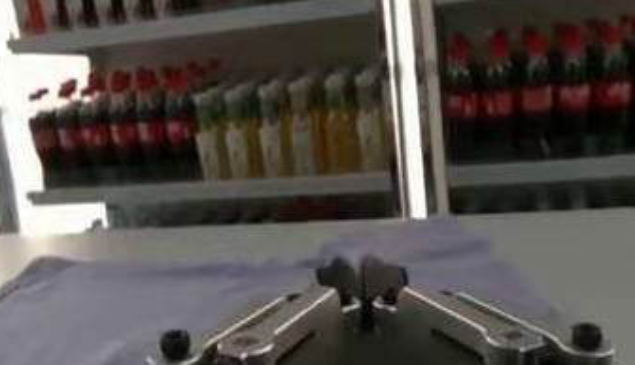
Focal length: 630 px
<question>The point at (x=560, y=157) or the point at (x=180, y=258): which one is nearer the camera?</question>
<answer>The point at (x=180, y=258).</answer>
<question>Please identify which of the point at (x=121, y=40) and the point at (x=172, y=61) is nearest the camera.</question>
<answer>The point at (x=121, y=40).</answer>
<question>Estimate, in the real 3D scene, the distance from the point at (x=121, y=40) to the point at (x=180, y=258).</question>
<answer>About 81 cm.</answer>
